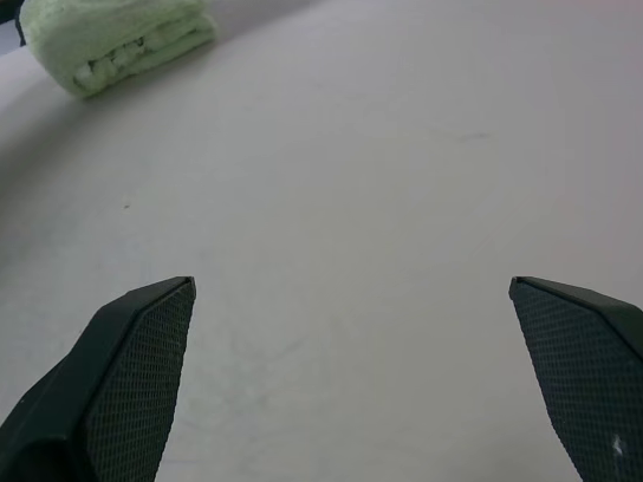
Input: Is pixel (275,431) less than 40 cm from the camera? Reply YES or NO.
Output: YES
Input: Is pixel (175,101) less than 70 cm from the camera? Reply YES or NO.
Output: YES
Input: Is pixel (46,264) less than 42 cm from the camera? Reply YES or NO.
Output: YES
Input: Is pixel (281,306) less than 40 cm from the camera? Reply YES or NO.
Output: YES
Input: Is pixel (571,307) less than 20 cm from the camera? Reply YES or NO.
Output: YES
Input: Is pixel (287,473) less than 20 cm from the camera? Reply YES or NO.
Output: YES
